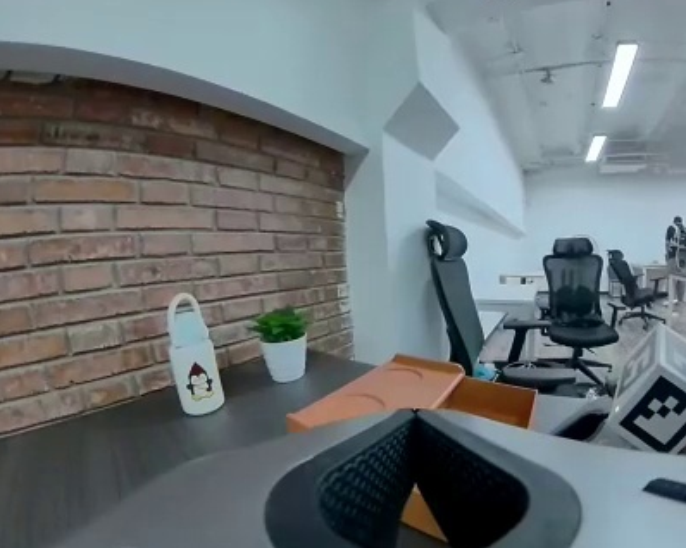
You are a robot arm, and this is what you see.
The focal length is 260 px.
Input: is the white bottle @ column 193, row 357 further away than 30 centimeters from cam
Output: Yes
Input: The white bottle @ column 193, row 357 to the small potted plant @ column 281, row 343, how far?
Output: roughly 18.1 centimeters
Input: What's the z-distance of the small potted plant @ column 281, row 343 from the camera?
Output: Around 57.5 centimeters.
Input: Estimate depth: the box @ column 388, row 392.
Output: 35.9 centimeters.
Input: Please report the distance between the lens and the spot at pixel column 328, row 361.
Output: I'd estimate 70.1 centimeters.
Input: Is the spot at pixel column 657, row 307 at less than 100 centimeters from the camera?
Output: No
